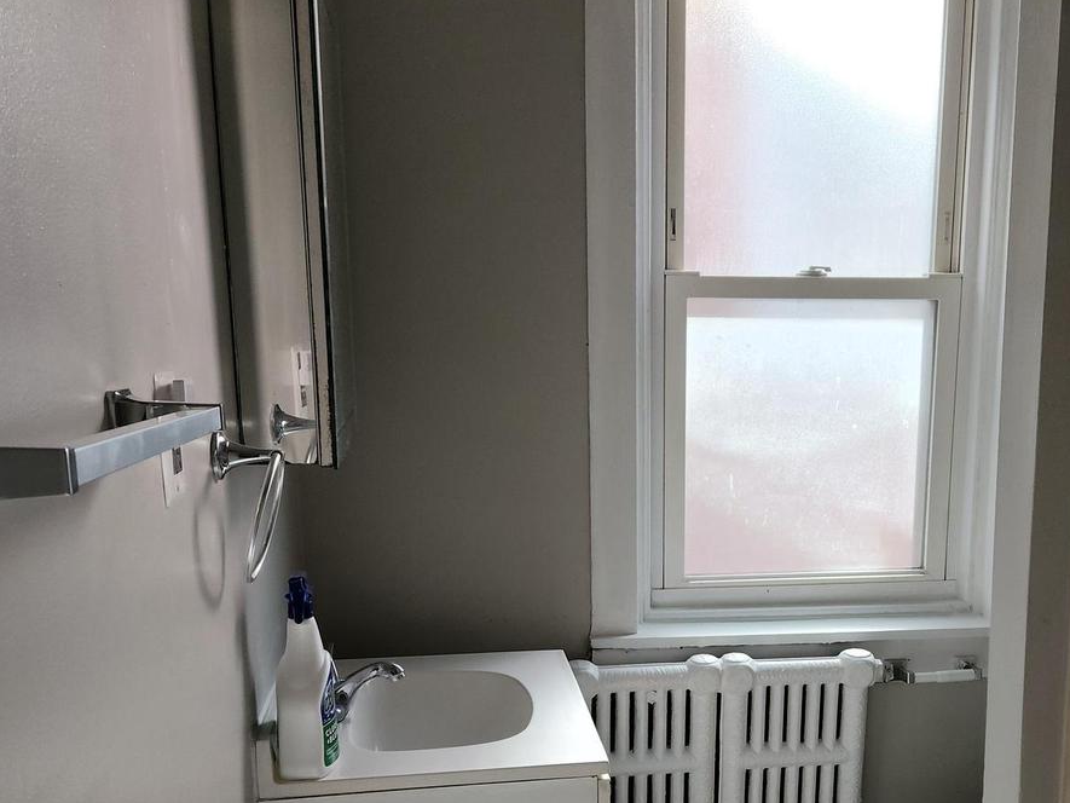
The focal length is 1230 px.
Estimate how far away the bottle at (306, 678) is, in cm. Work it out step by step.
Edge pixels: (305, 578), (304, 781)
Real size ≈ 26.9 cm
Size in the image = √((305 − 304)² + (781 − 578)²) = 203 px
Distance from the camera = focal length × real size / size in the image = 1230 × 26.9 / 203 = 163.0 cm
